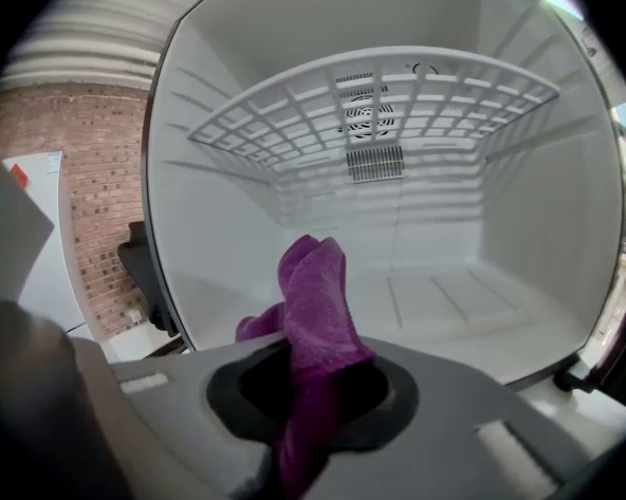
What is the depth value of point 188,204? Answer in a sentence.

Point 188,204 has a depth from the camera of 4.9 inches.

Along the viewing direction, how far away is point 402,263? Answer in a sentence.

Point 402,263 sits 9.2 inches from the camera.

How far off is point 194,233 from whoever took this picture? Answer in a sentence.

Point 194,233 lies at roughly 5.2 inches from the camera.

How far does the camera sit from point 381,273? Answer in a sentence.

The estimated depth of point 381,273 from the camera is 9.3 inches.

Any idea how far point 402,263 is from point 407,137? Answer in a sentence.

The distance of point 402,263 from point 407,137 is about 7.4 inches.

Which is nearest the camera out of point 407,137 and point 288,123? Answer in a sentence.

Between point 407,137 and point 288,123, the one more in the foreground is point 288,123.

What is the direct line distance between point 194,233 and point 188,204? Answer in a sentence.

distance from point 194,233 to point 188,204 is roughly 1.1 inches

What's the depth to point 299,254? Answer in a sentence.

The range from the camera to point 299,254 is 4.3 inches.

